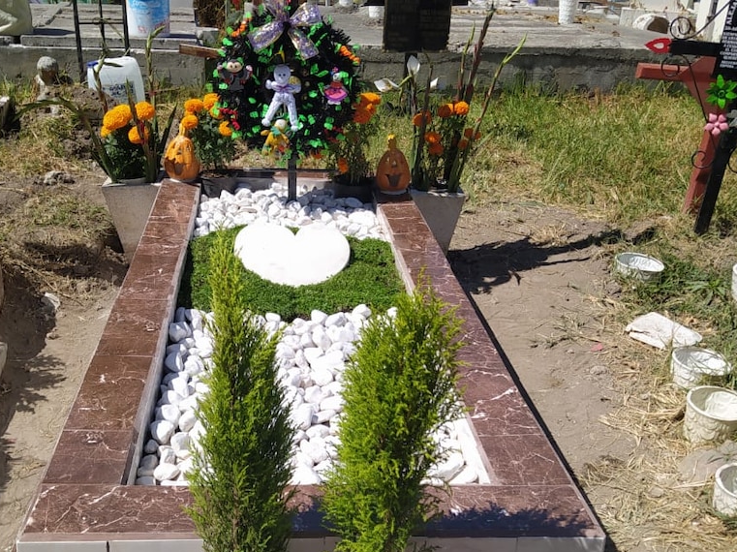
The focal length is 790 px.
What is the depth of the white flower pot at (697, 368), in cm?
420.7
